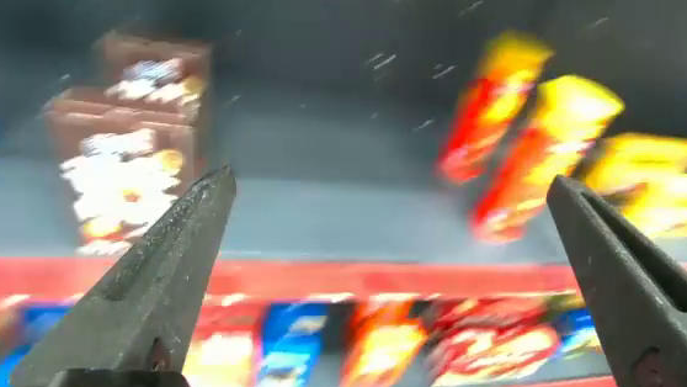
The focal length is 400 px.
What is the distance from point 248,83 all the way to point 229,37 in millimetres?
69

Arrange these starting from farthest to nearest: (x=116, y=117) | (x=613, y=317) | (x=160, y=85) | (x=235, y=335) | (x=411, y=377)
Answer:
(x=411, y=377) → (x=235, y=335) → (x=160, y=85) → (x=116, y=117) → (x=613, y=317)

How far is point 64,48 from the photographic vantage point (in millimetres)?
548

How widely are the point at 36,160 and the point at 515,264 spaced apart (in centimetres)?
58.7

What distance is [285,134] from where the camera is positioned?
2.028ft

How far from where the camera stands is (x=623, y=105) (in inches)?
30.74

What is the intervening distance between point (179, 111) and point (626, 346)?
318 mm

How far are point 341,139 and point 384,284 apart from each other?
0.268m

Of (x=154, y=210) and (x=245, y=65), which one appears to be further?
(x=245, y=65)

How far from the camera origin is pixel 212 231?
111 millimetres

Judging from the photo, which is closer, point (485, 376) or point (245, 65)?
point (245, 65)

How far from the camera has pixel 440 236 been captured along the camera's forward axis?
20.50 inches

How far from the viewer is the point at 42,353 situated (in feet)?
0.222

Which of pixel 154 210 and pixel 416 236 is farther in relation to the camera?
pixel 416 236

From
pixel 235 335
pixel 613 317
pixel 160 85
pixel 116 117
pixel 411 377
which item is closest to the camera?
pixel 613 317

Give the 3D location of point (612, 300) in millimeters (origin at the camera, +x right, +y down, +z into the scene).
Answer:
(61, 24, 87)

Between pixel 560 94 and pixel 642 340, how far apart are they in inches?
16.54

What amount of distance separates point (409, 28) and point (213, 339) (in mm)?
570

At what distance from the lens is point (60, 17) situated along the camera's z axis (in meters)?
0.528

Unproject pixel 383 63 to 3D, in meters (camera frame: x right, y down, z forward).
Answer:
(0.065, -0.206, 0.639)

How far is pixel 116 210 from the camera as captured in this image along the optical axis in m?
0.347

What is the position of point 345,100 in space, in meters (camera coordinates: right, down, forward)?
(0.005, -0.153, 0.664)

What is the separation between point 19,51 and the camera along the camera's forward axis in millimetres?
541
